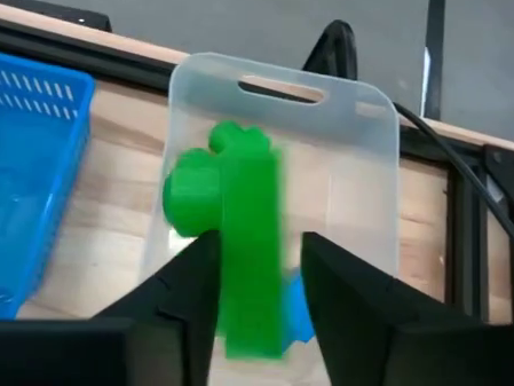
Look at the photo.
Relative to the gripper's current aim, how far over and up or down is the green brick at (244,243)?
I'd say 5 mm to the left and 2 mm up.
